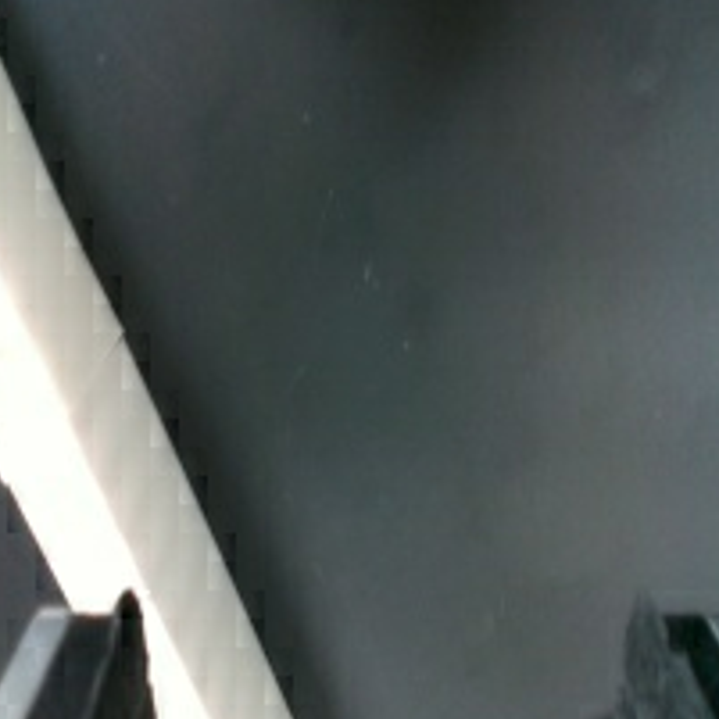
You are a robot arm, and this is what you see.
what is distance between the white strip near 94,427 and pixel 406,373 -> 82 mm
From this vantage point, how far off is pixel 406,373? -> 158 mm
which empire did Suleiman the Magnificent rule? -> The Ottoman Empire
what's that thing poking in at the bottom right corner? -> It looks like one of the gripper's fingers, grey and black.
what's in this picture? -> A wrist camera view of a plain dark grey surface with a bright white strip running diagonally down the left side and gripper fingertips at the bottom corners.
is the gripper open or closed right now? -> It's open, with its two fingers far apart.
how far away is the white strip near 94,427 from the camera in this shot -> 143 mm
